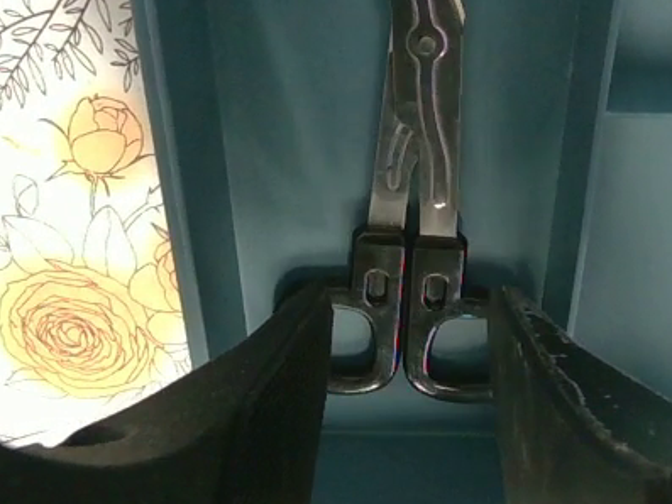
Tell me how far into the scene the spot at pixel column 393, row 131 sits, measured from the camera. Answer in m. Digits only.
0.151
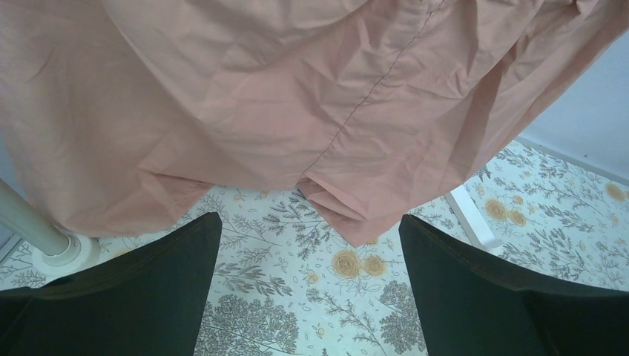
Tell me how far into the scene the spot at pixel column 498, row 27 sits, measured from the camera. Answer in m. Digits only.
0.219
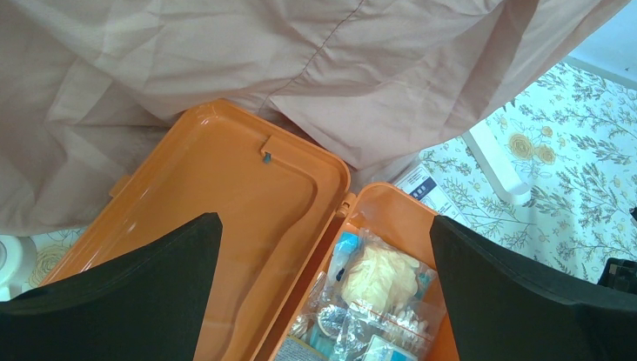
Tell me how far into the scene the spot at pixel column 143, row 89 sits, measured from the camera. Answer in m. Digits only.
0.244
